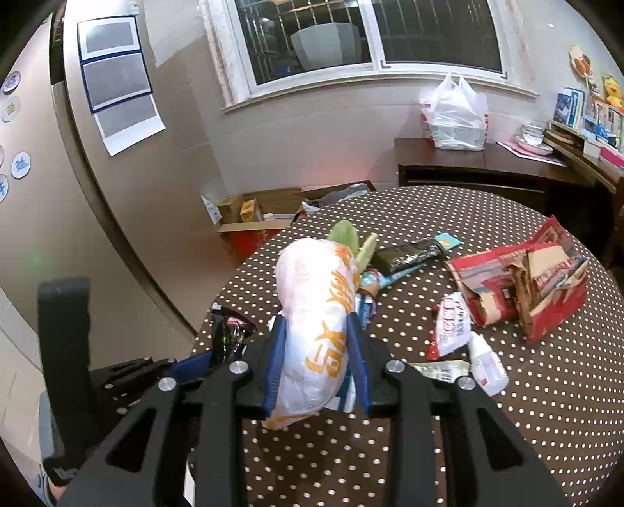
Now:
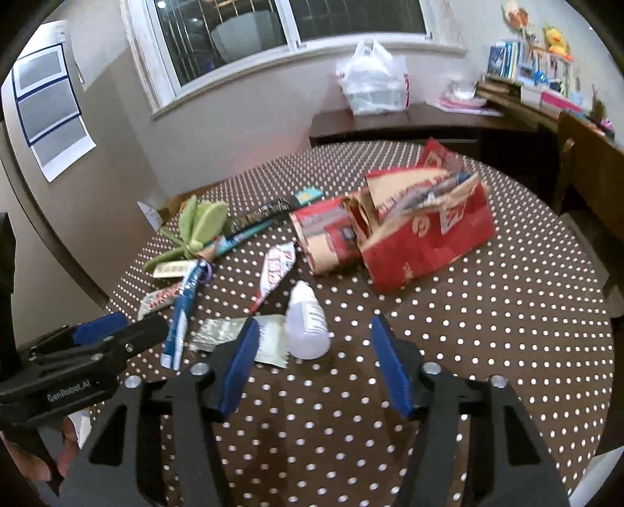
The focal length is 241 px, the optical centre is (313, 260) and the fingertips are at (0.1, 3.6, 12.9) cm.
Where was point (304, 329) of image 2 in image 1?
[497, 376]
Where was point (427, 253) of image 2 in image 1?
[552, 317]
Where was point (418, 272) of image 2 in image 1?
[546, 330]
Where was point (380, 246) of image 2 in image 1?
[541, 313]
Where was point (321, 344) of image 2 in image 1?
[502, 388]
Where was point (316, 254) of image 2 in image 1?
[488, 309]
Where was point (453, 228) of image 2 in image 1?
[568, 299]
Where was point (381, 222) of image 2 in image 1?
[539, 292]
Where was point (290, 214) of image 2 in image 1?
[446, 262]
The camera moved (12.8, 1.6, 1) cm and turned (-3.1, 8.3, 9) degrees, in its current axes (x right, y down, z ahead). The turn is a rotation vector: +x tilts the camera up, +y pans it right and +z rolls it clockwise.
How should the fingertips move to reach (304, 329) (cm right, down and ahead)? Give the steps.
Same point in image 1: (497, 376)
Lens distortion: too large to triangulate
Depth ≈ 13.2 cm
Right of the camera = (x − centre x) × depth / focal length = (304 − 313) × 13.2 / 241 = -0.5 cm
Down from the camera = (y − centre y) × depth / focal length = (329 − 260) × 13.2 / 241 = 3.8 cm
From the fingertips = (right, down, depth) − fingertips = (-0.5, 3.8, 13.2) − (0.1, 3.6, 12.9) = (-0.6, 0.2, 0.3) cm
Between the fingers? yes
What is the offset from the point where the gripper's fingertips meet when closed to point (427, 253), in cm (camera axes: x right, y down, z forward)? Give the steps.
Same point in image 1: (552, 317)
Lens distortion: too large to triangulate
Depth ≈ 15.7 cm
Right of the camera ≈ 8.0 cm
Down from the camera ≈ -0.5 cm
From the fingertips = (right, down, depth) − fingertips = (8.0, -0.5, 15.7) − (0.1, 3.6, 12.9) = (7.9, -4.1, 2.8) cm
Between the fingers? no
